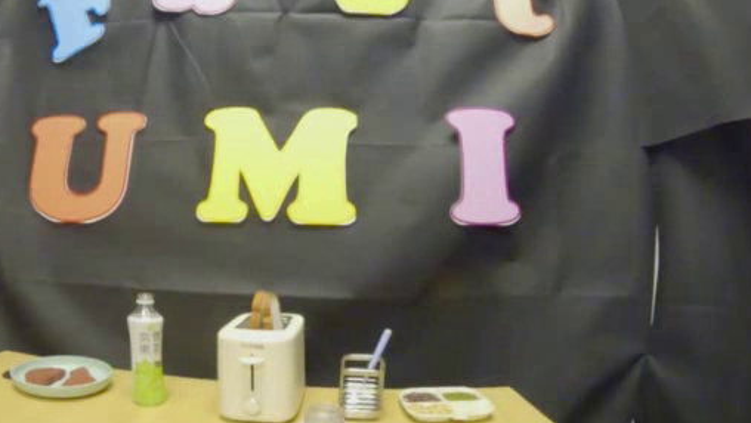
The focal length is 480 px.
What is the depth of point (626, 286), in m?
0.936
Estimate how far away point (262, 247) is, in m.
0.998
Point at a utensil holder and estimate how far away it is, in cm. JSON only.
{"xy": [362, 374], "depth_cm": 74.5}
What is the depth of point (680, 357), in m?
0.813
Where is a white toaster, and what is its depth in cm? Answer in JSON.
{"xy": [257, 352], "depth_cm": 67.9}
